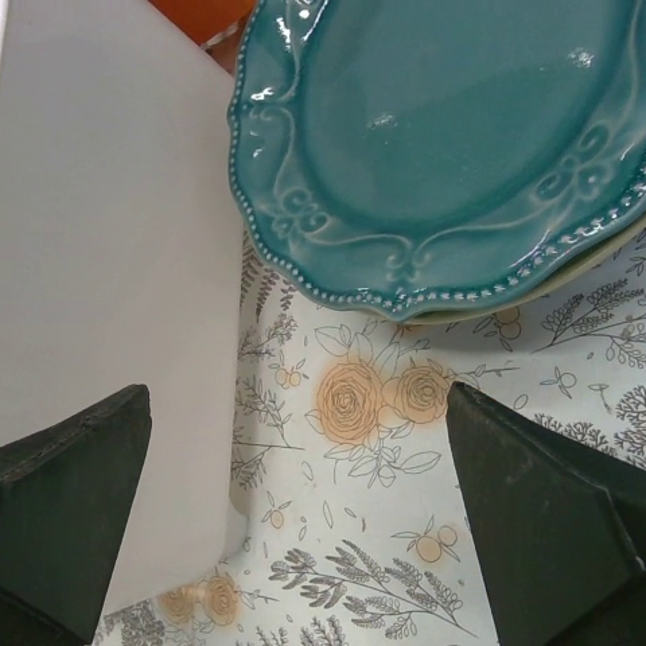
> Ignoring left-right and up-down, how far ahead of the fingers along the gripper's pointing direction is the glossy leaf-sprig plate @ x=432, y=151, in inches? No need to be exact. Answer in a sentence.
The forward offset of the glossy leaf-sprig plate @ x=432, y=151 from the gripper's fingertips along the gripper's pointing direction is 4 inches.
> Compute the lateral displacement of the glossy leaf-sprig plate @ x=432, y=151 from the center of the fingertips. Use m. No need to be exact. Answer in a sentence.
For the fingers to line up with the glossy leaf-sprig plate @ x=432, y=151, the hand should shift 0.05 metres right.
